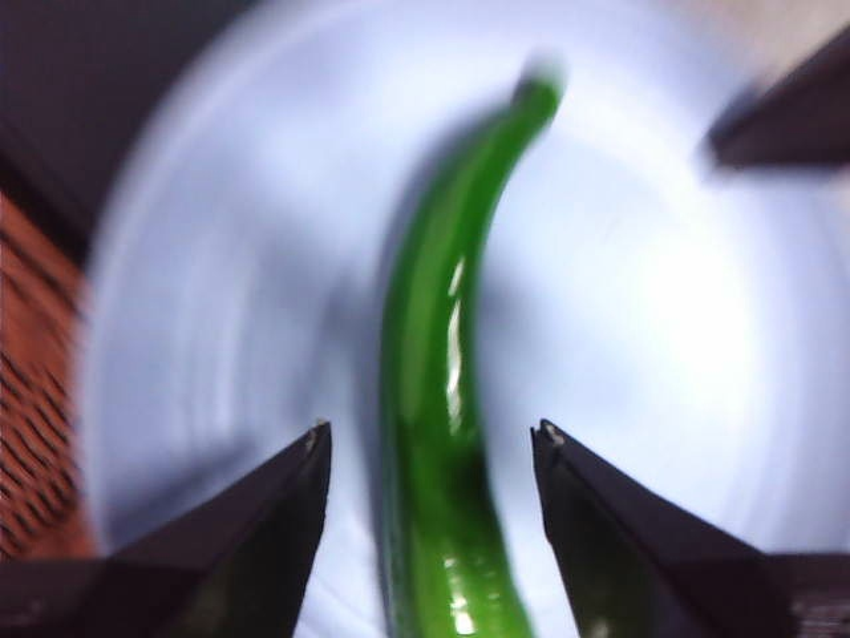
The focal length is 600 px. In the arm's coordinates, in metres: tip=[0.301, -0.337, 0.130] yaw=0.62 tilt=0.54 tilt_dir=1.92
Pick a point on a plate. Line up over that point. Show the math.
Plate: at (678, 344)
Spot straight below the gripper: (415, 436)
Gap right in the picture ≈ 0.086 m
Gap up in the picture ≈ 0.028 m
Picture right, in the arm's axes = (cos(yaw), sin(yaw)) = (cos(0.62), sin(0.62)) = (0.814, 0.581)
Picture up, in the arm's axes = (-sin(yaw), cos(yaw)) = (-0.581, 0.814)
Move = gap right * picture right + gap up * picture up = 0.086 * (0.814, 0.581) + 0.028 * (-0.581, 0.814) = (0.054, 0.073) m
Goal = tip + move = (0.301, -0.337) + (0.054, 0.073) = (0.355, -0.264) m
Length of the move = sqrt(0.054^2 + 0.073^2) = 0.091 m
Lined up already (within 0.02 m)? 0.091 >= 0.02, so no
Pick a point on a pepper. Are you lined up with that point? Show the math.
Pepper: at (449, 585)
Spot straight below the gripper: (415, 436)
Gap right in the picture ≈ 0.008 m
Gap up in the picture ≈ -0.038 m
Picture right, in the arm's axes = (cos(yaw), sin(yaw)) = (cos(0.62), sin(0.62)) = (0.814, 0.581)
Picture up, in the arm's axes = (-sin(yaw), cos(yaw)) = (-0.581, 0.814)
Move = gap right * picture right + gap up * picture up = 0.008 * (0.814, 0.581) + (-0.038) * (-0.581, 0.814) = (0.029, -0.026) m
Goal = tip + move = (0.301, -0.337) + (0.029, -0.026) = (0.330, -0.363) m
Length of the move = sqrt(0.029^2 + (-0.026)^2) = 0.039 m
Lined up (within 0.02 m)? 0.039 >= 0.02, so no
